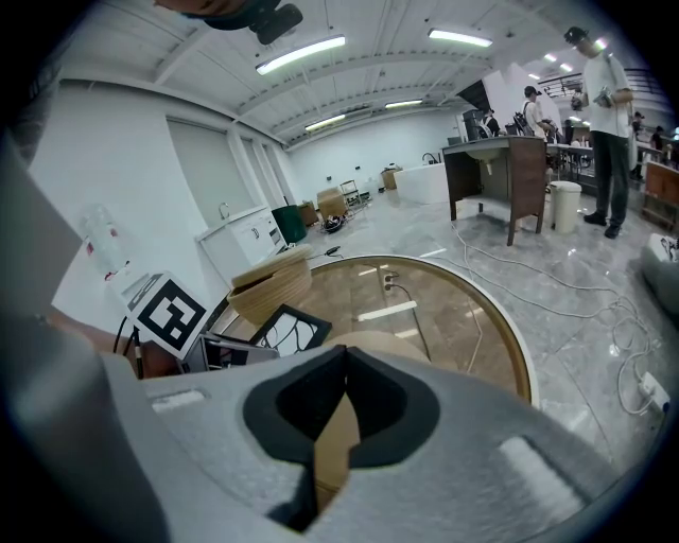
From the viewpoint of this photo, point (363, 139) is 14ft away.
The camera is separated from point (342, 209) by 12ft.
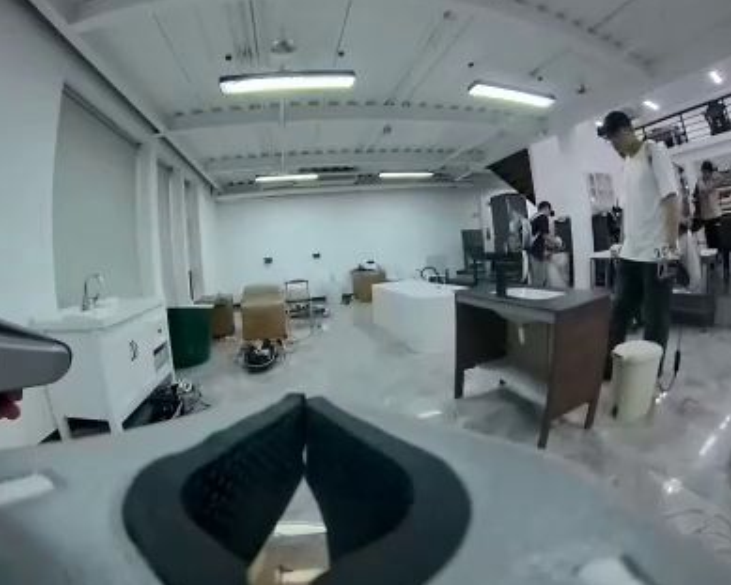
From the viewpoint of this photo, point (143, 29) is 4ft away.
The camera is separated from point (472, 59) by 8ft.
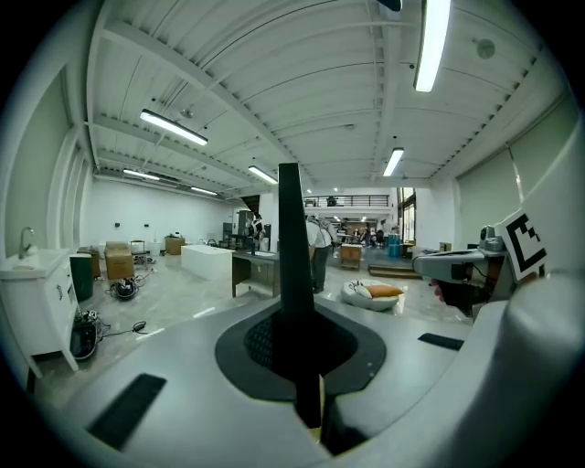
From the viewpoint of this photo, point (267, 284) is 7ft away.
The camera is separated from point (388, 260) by 14ft.
